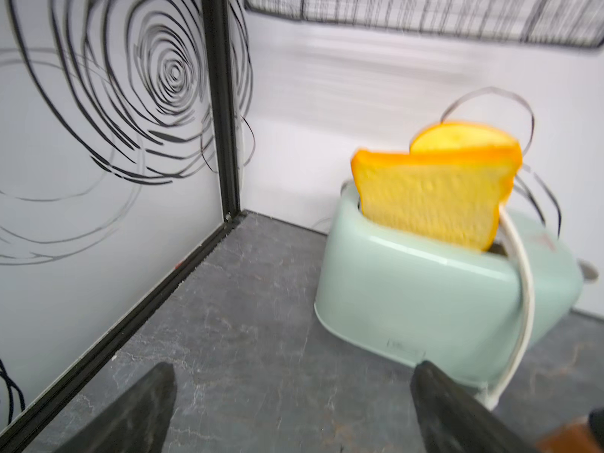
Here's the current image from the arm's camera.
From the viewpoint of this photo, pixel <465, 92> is 14.5 in away.
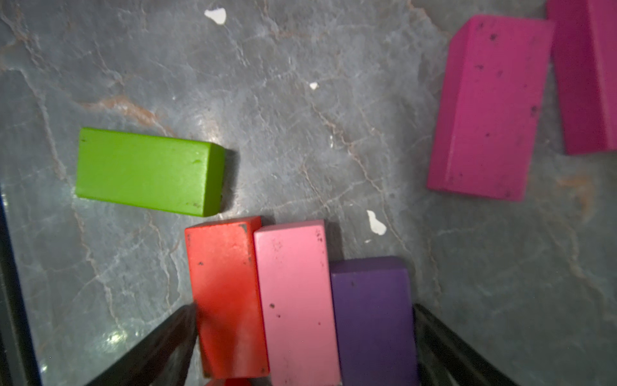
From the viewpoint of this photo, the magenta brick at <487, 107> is 3.1 in away.
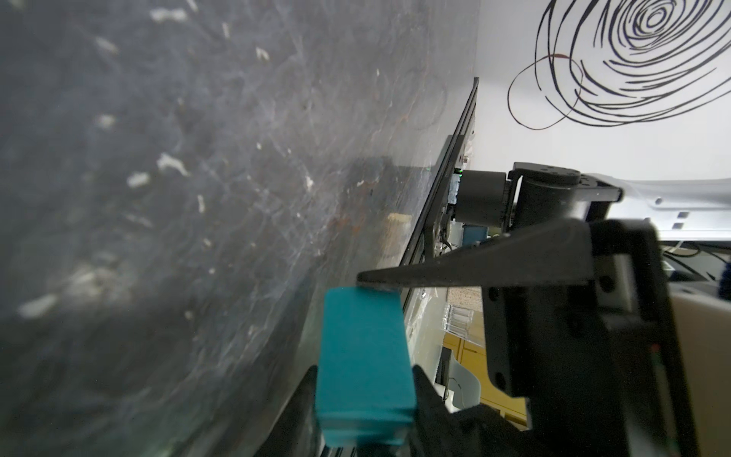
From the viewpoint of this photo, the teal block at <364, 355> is 3.3 in away.
